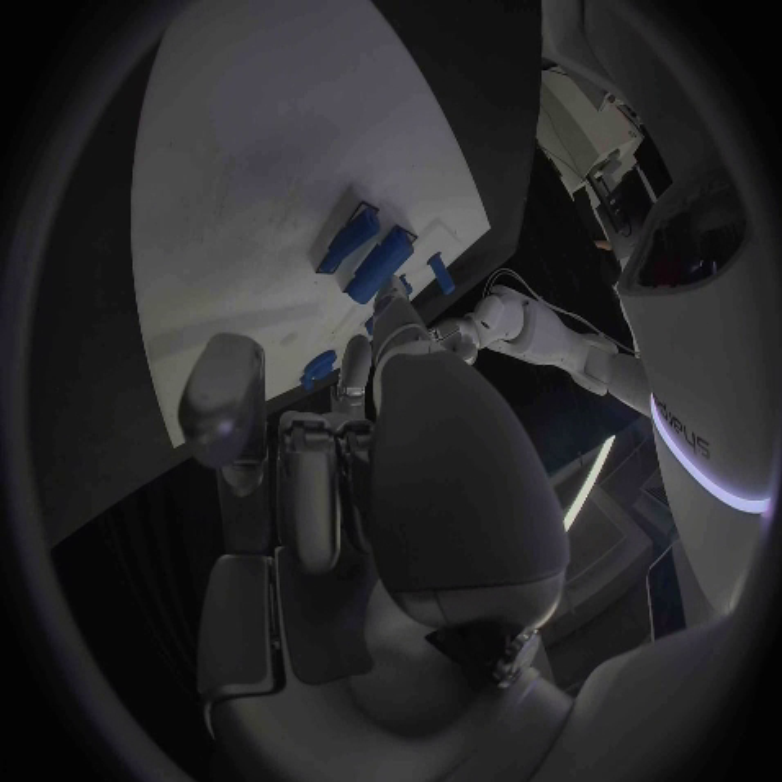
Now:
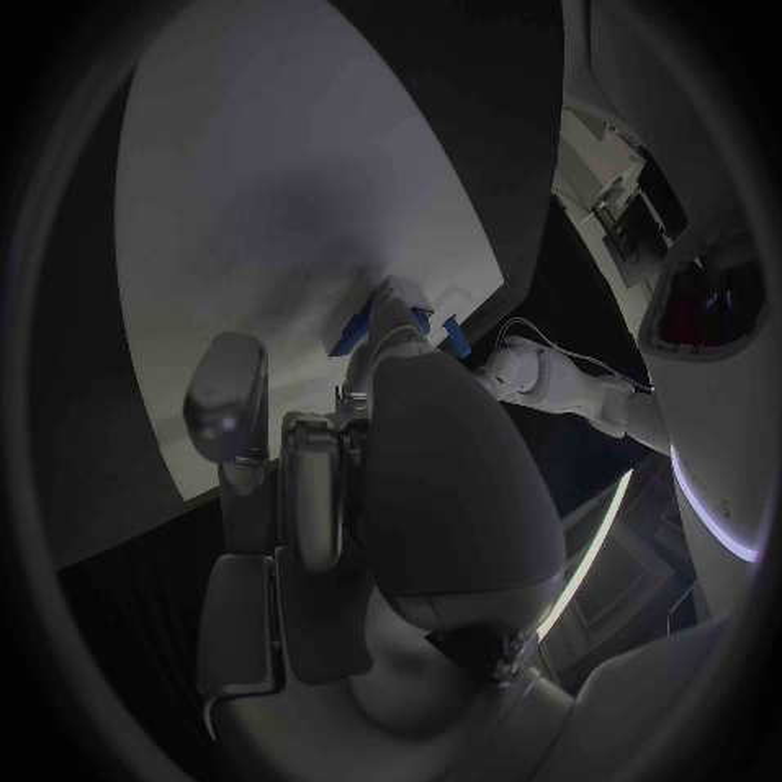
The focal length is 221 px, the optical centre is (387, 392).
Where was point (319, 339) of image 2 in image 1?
[307, 258]
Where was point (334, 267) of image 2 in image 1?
[323, 181]
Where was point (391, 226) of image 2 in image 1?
[377, 147]
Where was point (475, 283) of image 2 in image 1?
[460, 223]
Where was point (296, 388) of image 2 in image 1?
[284, 312]
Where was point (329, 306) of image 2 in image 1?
[317, 222]
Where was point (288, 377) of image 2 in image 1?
[275, 300]
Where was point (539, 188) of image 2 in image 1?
[524, 136]
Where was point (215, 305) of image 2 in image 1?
[213, 207]
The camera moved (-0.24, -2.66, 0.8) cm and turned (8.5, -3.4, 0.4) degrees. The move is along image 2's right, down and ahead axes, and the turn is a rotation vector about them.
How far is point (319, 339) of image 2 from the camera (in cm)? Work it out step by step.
In image 1: (307, 258)
Lens distortion: too large to triangulate
Depth by eye ≈ 15.2 cm
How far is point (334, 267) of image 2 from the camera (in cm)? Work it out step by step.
In image 1: (323, 181)
Lens distortion: too large to triangulate
Depth by eye ≈ 10.6 cm
